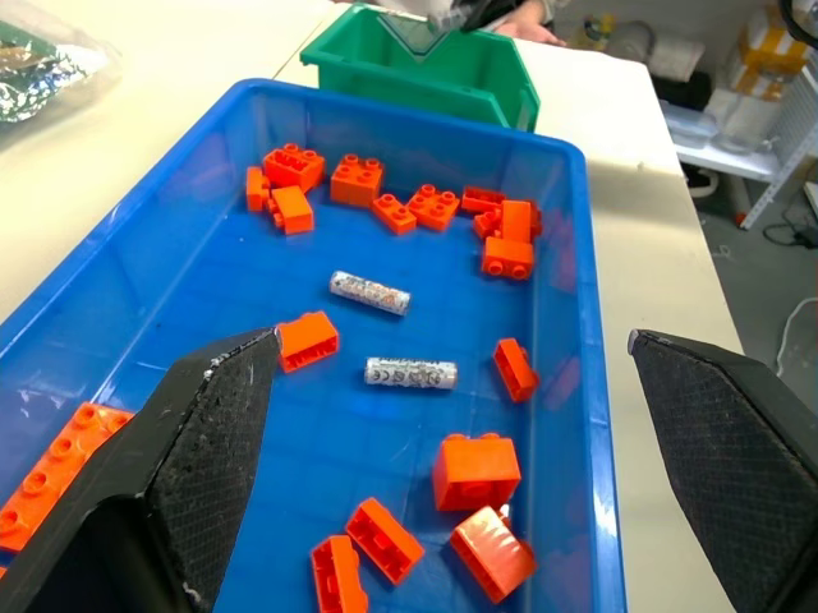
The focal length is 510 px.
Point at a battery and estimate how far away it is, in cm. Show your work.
Position in the image: (387, 299)
Edges: (330, 279), (408, 305)
Size in pixels = √((408 − 330)² + (305 − 279)²) = 82 px
True size ≈ 4.7 cm
Depth = focal length × true size ÷ size in pixels = 510 × 4.7 ÷ 82 = 29.2 cm
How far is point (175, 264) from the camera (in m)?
0.29
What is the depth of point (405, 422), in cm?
24.8
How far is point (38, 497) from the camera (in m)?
0.19
